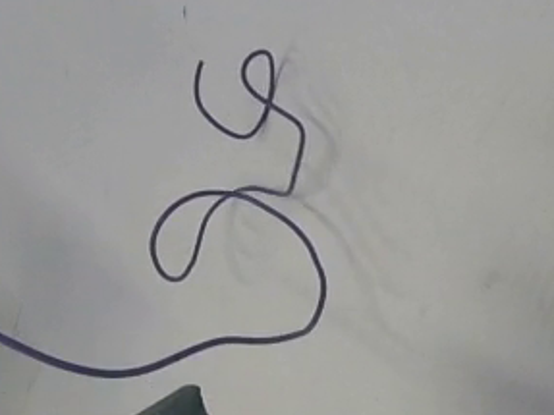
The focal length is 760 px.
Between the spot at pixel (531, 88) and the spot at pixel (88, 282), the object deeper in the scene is the spot at pixel (88, 282).
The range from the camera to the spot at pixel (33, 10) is 0.546 metres.
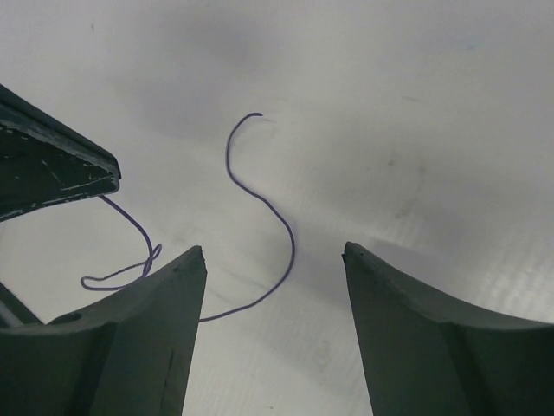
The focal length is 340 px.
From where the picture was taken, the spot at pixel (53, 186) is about 0.130 metres away.
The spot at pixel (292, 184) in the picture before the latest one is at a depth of 0.292 metres.
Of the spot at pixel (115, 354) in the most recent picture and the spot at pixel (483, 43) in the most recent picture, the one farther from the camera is the spot at pixel (483, 43) in the most recent picture.
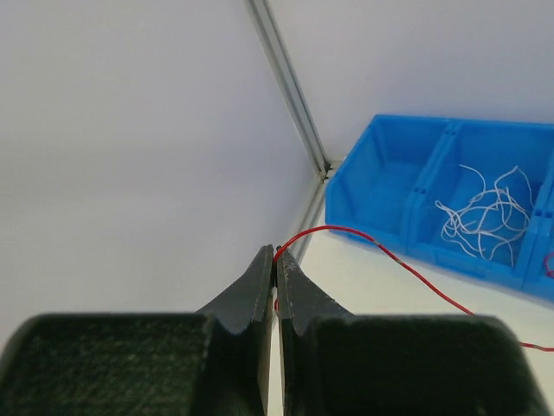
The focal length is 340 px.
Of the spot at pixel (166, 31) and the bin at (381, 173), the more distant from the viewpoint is the bin at (381, 173).
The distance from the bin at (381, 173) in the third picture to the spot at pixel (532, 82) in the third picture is 0.289 metres.
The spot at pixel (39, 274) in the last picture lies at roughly 0.333 metres from the camera.
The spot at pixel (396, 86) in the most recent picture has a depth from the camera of 0.617 metres.
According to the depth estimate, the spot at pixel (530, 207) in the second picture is 0.157 metres from the camera.
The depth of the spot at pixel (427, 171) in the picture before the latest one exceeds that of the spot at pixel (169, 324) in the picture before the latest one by 0.079 metres.
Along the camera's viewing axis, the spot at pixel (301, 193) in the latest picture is 0.769 metres out.
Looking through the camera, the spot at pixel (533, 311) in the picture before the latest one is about 0.153 metres away.
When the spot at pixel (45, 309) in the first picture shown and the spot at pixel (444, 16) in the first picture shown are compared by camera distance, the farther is the spot at pixel (45, 309) in the first picture shown.
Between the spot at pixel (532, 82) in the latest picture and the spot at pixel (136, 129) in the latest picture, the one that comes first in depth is the spot at pixel (136, 129) in the latest picture.
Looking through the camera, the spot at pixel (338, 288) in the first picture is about 0.260 metres away.
